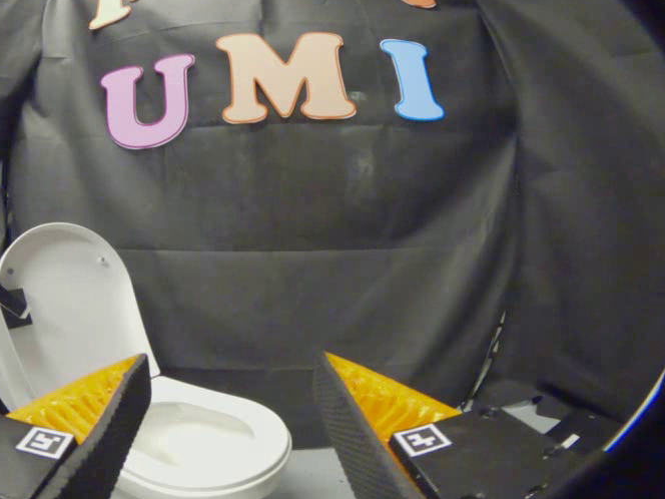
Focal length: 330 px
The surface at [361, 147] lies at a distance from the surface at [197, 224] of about 48.9 centimeters.
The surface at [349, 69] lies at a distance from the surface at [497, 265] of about 75.7 centimeters.
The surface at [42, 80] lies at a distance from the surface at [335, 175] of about 102.2 centimeters.
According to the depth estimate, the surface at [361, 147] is 81.8 centimeters from the camera.
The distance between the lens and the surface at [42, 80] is 60.6 centimeters.
